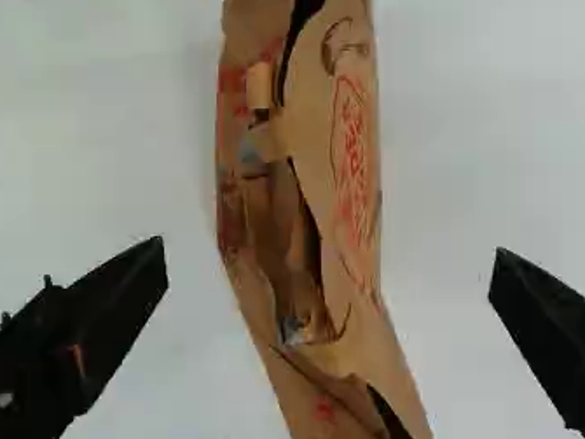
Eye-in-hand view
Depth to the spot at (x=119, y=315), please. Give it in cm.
15.5 cm
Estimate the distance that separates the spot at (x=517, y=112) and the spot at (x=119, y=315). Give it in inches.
21.7 in
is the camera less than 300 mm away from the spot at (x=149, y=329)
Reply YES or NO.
NO
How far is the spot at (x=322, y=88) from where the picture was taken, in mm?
223 mm
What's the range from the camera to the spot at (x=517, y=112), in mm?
530 mm
